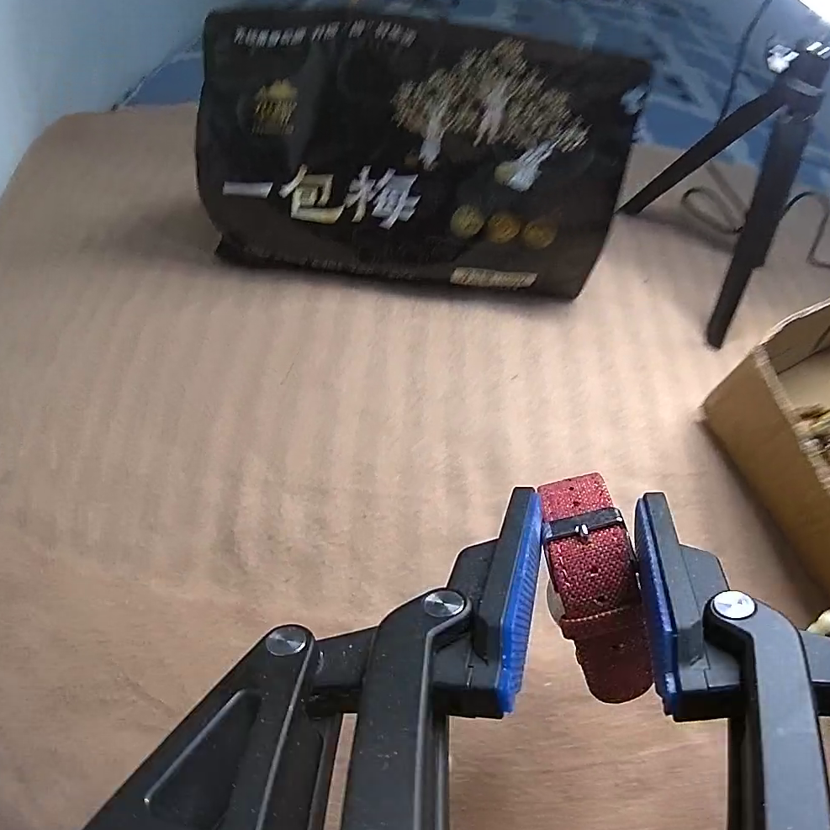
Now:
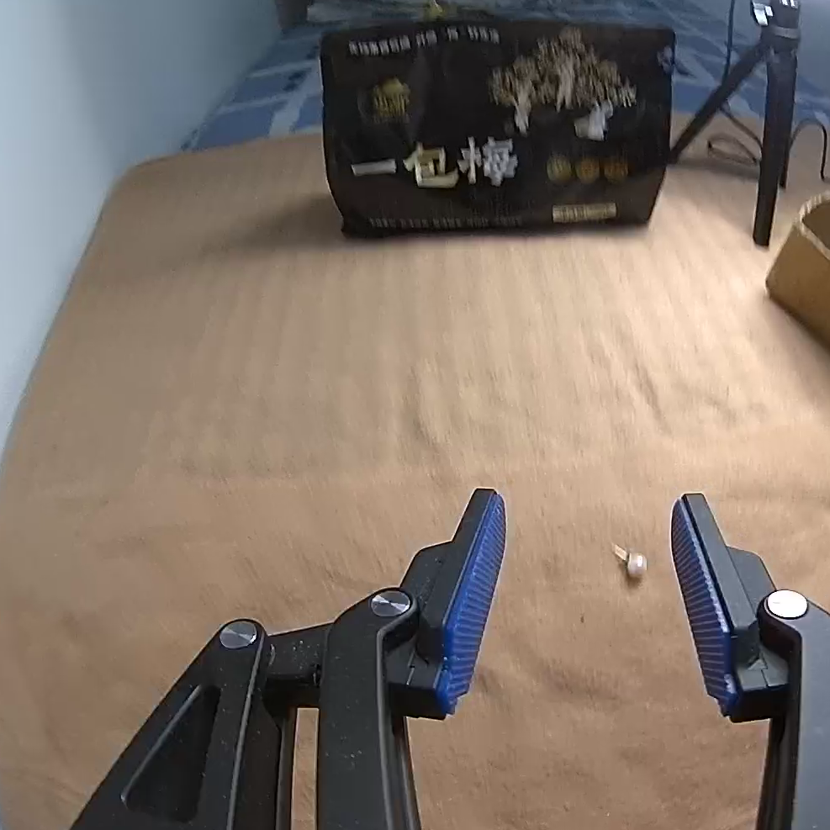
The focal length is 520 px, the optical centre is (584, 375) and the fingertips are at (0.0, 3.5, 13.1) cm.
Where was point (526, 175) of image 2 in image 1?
[426, 222]
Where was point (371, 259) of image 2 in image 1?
[236, 295]
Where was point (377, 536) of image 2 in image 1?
[180, 660]
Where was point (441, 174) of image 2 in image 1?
[323, 207]
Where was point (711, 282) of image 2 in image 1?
[631, 396]
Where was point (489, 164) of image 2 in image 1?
[382, 203]
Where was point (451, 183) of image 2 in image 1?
[331, 220]
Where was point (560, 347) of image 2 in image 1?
[412, 467]
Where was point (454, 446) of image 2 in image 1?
[265, 575]
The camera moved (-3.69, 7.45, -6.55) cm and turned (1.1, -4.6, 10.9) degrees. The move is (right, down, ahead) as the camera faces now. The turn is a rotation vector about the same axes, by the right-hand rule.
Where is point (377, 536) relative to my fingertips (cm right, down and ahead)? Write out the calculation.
Same point in image 1: (180, 660)
Lens distortion: too large to triangulate
Estimated depth ≈ 21.5 cm
Right of the camera ≈ -9.4 cm
Down from the camera ≈ 7.3 cm
Offset = (right, down, depth) - fingertips = (-9.4, 7.3, 21.5) - (0.0, 3.5, 13.1) = (-9.4, 3.8, 8.4) cm
Between the fingers? no
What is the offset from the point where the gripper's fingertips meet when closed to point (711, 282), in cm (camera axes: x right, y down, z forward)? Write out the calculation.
Same point in image 1: (631, 396)
Lens distortion: small
Corrected for the turn = (631, 396) rotated by (-1.1, 4.6, -10.9) degrees = (677, 393)
Shift in y = 393 - 282 = 111 px
Pixels from centre = 393 - 375 = 18 px
Depth = (focal length · move down - pixels from centre · move ahead) / shift = (520 · 7.45 - 18 · (-6.55)) / 111 = (3874 - (-117.9)) / 111 = 3991.9 / 111 = 36.0 cm
Right of the camera ≈ 9.0 cm
Down from the camera ≈ -6.6 cm
Offset = (right, down, depth) - fingertips = (9.0, -6.6, 36.0) - (0.0, 3.5, 13.1) = (9.0, -10.1, 22.9) cm
Between the fingers? no
